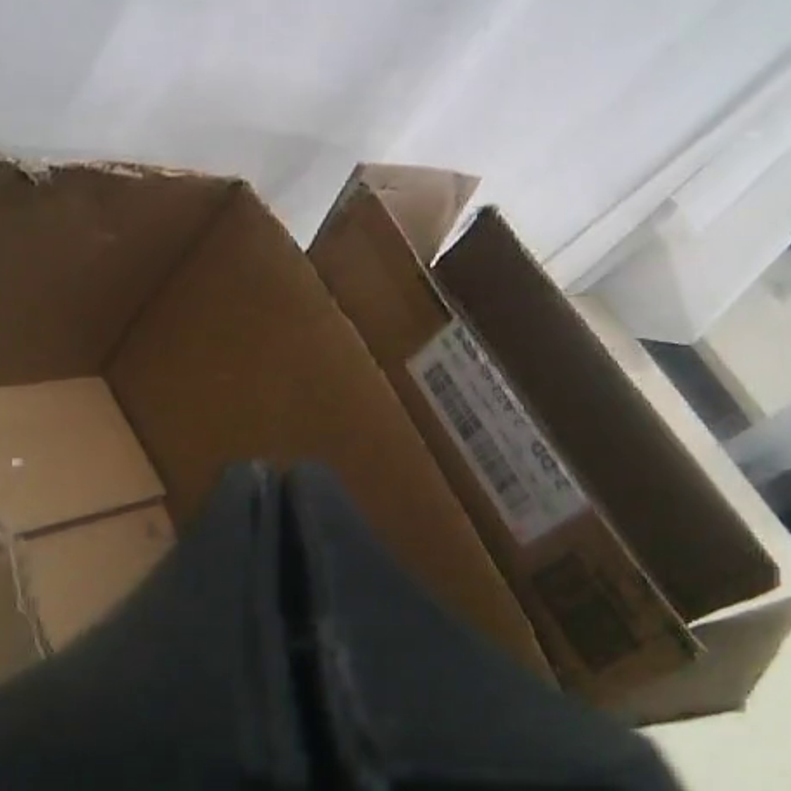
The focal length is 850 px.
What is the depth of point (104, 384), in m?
0.56
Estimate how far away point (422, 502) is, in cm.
38.4
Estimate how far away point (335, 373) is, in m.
0.42
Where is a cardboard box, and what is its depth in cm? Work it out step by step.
Location: (620, 547)
Opposite edges: (336, 205), (736, 707)
Apparent size = sqrt((736 - 336)^2 + (707 - 205)^2) = 642 px
True size: about 26.9 cm
Distance = focal length * true size / apparent size = 850 * 26.9 / 642 = 35.6 cm
